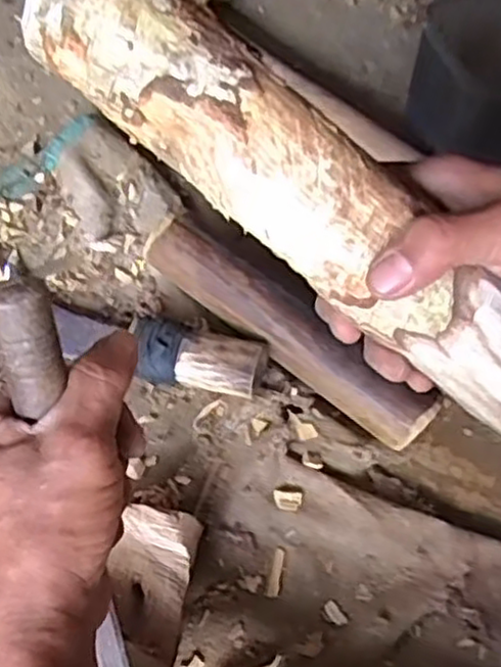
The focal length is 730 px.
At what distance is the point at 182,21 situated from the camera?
315 millimetres

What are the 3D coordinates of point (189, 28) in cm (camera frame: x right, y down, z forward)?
(-2.7, -12.5, 31.5)

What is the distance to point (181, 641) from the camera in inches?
19.68

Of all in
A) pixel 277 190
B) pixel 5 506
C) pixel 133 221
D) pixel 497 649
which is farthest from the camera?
pixel 133 221

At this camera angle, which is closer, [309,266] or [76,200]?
[309,266]

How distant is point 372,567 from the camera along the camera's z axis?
54.1 cm

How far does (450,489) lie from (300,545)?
136mm

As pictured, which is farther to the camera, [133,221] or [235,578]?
[133,221]

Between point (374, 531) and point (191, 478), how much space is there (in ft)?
0.477

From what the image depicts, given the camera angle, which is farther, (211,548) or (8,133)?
(8,133)

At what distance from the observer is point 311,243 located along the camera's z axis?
0.333 meters

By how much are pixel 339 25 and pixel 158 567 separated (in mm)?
611

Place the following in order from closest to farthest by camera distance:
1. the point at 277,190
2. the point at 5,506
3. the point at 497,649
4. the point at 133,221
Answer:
the point at 5,506, the point at 277,190, the point at 497,649, the point at 133,221

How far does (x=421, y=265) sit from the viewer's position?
31.0 cm

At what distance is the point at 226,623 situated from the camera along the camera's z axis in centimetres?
51.0

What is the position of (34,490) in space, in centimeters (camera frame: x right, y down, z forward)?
(-8.3, 6.1, 26.8)

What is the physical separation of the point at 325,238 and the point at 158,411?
0.974ft

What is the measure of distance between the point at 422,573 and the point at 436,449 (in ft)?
0.343

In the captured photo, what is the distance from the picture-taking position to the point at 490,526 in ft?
1.879

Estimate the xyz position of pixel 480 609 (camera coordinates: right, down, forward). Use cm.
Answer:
(16.8, 20.5, 53.2)

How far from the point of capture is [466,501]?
588 millimetres

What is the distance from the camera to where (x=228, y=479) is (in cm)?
56.4

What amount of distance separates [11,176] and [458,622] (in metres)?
0.539
